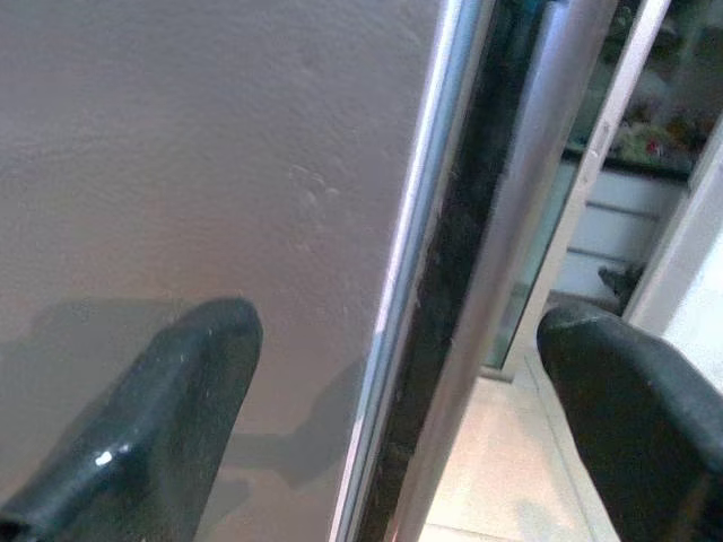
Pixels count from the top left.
<question>What is the depth value of the vertical steel handle located at (505, 226)?</question>
<answer>Around 11.7 cm</answer>
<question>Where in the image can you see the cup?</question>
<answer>I can't spot any cup.</answer>
<question>Could you estimate how far the surface at (315, 17) is from the camera?</question>
<answer>Around 9.4 cm</answer>
